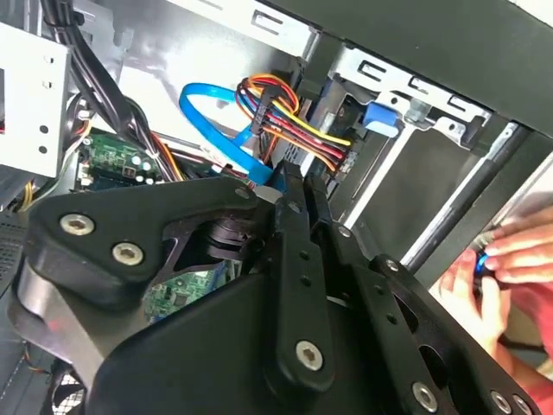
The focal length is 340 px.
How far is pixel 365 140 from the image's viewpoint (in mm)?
175

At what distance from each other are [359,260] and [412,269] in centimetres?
11.2

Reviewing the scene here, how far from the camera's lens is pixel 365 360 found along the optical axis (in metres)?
0.08

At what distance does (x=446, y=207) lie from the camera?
0.618 ft

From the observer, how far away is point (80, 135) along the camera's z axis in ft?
0.93

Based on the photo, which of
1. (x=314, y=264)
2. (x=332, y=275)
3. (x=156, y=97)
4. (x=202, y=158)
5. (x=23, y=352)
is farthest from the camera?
(x=23, y=352)

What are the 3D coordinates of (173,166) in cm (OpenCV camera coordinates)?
(-7.7, -3.0, 26.1)

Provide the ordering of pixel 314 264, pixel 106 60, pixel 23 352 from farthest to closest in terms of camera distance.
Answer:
pixel 23 352 → pixel 106 60 → pixel 314 264

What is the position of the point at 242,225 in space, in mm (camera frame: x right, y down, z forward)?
(-10, 6, 110)

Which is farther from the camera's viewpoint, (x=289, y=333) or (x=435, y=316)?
(x=435, y=316)

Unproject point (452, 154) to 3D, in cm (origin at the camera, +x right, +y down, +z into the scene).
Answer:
(10.9, -3.2, 21.0)

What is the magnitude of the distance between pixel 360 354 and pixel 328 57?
0.11m

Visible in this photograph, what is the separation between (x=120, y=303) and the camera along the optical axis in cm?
6.6

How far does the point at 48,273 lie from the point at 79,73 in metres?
0.14

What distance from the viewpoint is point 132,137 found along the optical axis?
0.790 ft

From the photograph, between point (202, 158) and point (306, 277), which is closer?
point (306, 277)

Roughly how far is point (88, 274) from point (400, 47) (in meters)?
0.13

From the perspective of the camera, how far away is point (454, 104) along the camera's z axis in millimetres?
153

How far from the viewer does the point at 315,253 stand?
94 millimetres

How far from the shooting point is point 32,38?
127 millimetres

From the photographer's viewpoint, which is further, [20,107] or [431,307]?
[20,107]

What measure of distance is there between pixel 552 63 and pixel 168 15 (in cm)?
25.2

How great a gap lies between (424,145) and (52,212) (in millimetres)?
235
